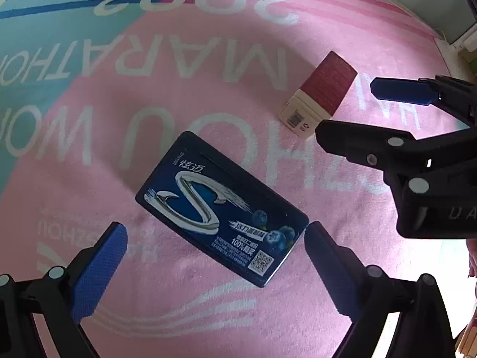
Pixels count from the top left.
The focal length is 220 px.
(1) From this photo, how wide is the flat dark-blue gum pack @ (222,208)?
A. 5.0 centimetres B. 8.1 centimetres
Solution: A. 5.0 centimetres
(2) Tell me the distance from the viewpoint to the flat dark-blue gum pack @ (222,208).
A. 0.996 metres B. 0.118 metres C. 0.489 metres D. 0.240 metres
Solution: B. 0.118 metres
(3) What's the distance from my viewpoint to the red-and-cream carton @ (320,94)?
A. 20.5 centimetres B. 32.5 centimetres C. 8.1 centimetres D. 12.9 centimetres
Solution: D. 12.9 centimetres
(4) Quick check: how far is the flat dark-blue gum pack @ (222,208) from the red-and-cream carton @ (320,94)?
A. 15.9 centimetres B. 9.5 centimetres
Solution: B. 9.5 centimetres
